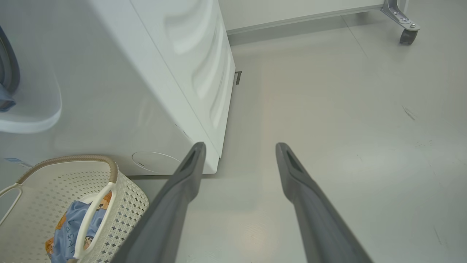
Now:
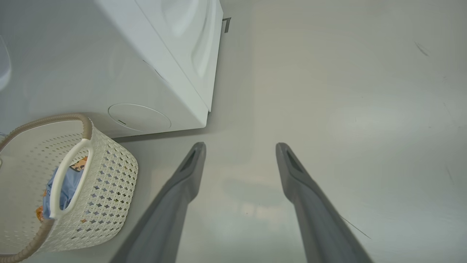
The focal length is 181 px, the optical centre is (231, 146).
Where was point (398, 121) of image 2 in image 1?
[390, 180]
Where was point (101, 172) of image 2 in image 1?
[119, 213]
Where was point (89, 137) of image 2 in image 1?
[114, 181]
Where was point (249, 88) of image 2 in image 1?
[256, 138]
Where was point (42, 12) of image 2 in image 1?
[101, 86]
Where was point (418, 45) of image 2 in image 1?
[406, 110]
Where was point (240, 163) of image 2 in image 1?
[247, 210]
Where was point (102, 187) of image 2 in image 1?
[118, 228]
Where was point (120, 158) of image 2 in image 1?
[136, 199]
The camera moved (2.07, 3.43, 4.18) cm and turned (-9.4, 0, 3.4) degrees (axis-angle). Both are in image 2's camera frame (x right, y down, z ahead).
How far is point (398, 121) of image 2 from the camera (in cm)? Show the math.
Same point in image 1: (390, 180)
Lens distortion: too large to triangulate
Depth ≈ 30.1 cm
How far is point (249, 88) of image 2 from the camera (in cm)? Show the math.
Same point in image 1: (256, 138)
Lens distortion: small
Corrected for the turn = (256, 138) rotated by (9.4, 0, -3.4) degrees = (255, 106)
Disparity in y = 106 − 88 = 18 px
Pixels from centre = 106 − 146 = -40 px
Depth = (focal length × move down − pixels from centre × move ahead) ÷ disparity = (181 × 3.43 − (-40) × 4.18) ÷ 18 = (620.83 − (-167.2)) ÷ 18 = 788.03 ÷ 18 = 43.8 cm
